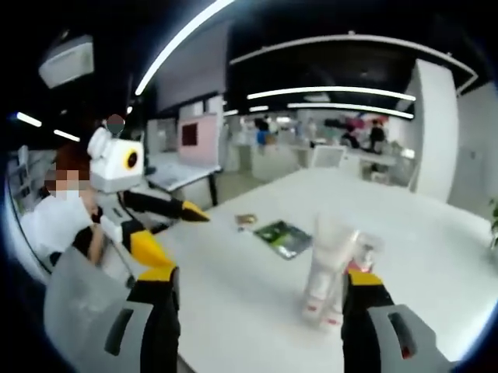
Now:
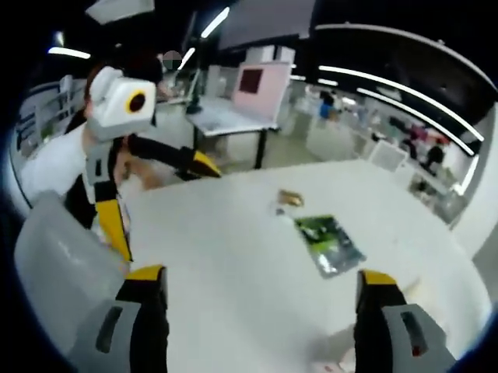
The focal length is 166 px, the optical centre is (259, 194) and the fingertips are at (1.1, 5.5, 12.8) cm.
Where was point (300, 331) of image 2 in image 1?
[277, 295]
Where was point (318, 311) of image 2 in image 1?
[287, 281]
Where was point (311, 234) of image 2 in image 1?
[269, 236]
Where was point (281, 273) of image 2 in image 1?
[253, 267]
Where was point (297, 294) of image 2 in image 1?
[270, 275]
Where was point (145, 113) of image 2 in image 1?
[138, 169]
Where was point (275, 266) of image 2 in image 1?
[247, 263]
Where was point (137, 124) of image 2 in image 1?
[134, 179]
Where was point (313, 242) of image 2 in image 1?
[272, 240]
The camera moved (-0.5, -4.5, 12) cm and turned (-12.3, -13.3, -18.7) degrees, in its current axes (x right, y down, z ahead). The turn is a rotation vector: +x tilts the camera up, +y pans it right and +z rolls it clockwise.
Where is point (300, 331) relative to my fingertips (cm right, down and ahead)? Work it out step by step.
Match in image 1: (277, 295)
Lens distortion: too large to triangulate
Depth by eye ≈ 17.2 cm
Right of the camera ≈ 5.9 cm
Down from the camera ≈ 19.6 cm
Offset = (right, down, depth) − fingertips = (5.9, 19.6, 17.2) − (1.1, 5.5, 12.8) = (4.8, 14.1, 4.4) cm
Would closing now pinch that exact spot? no
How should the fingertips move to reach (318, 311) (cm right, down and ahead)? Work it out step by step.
Match in image 1: (287, 281)
Lens distortion: too large to triangulate
Depth by eye ≈ 19.8 cm
Right of the camera ≈ 9.1 cm
Down from the camera ≈ 18.2 cm
Offset = (right, down, depth) − fingertips = (9.1, 18.2, 19.8) − (1.1, 5.5, 12.8) = (8.0, 12.7, 7.0) cm
Would closing now pinch that exact spot? no
